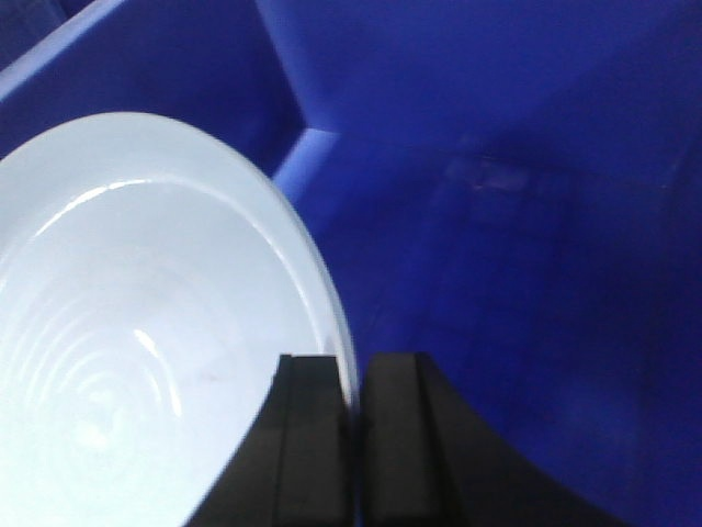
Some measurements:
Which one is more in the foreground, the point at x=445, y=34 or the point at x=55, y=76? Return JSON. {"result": "point at x=55, y=76"}
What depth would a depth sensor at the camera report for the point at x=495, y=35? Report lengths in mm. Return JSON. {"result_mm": 352}
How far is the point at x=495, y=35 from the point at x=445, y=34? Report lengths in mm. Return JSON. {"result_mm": 33}
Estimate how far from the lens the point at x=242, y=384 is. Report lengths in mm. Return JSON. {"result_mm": 150}
